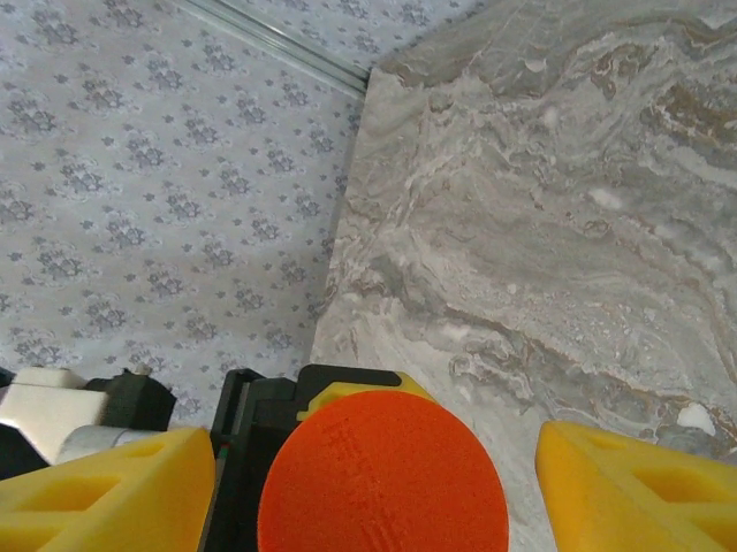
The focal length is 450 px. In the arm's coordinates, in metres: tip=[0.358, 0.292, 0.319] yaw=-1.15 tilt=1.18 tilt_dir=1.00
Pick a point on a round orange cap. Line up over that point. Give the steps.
Round orange cap: pixel (385, 478)
Going straight down, the gripper lands at: (375, 446)
Gap right in the image ≈ 0.007 m
Gap up in the image ≈ -0.006 m
Image right, in the arm's axes = (cos(yaw), sin(yaw)) = (cos(-1.15), sin(-1.15)) = (0.408, -0.913)
Image up, in the arm's axes = (-sin(yaw), cos(yaw)) = (0.913, 0.408)
Move = gap right × image right + gap up × image up = 0.007 × (0.408, -0.913) + (-0.006) × (0.913, 0.408) = (-0.003, -0.009) m
Goal = tip + move = (0.358, 0.292) + (-0.003, -0.009) = (0.355, 0.283) m
Distance to move = √((-0.003)² + (-0.009)²) = 0.009 m
Lined up before the move (within 0.02 m)? 0.009 < 0.02, so yes
